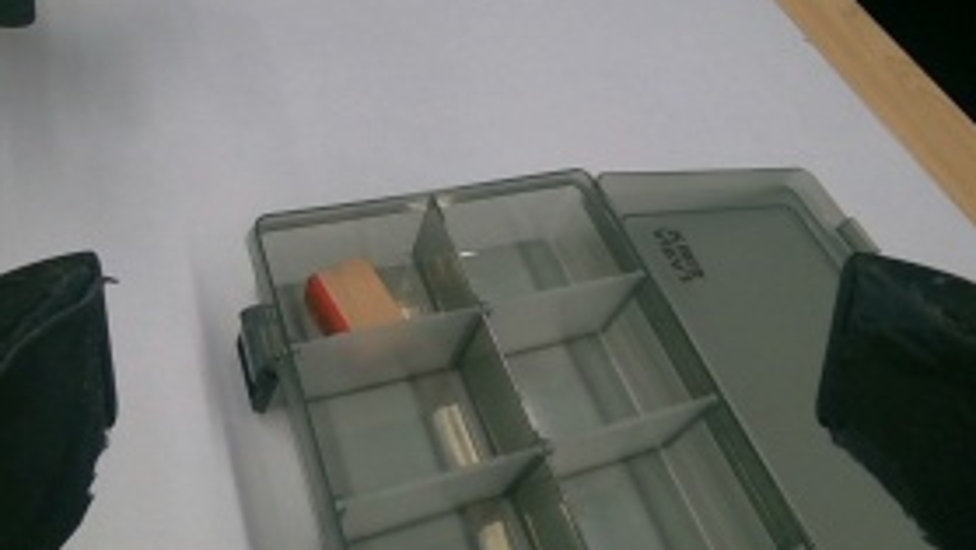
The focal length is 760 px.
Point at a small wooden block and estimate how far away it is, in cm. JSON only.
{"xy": [348, 296], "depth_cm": 26.7}
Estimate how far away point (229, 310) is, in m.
0.28
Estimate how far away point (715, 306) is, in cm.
29.8
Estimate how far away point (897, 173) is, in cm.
39.4
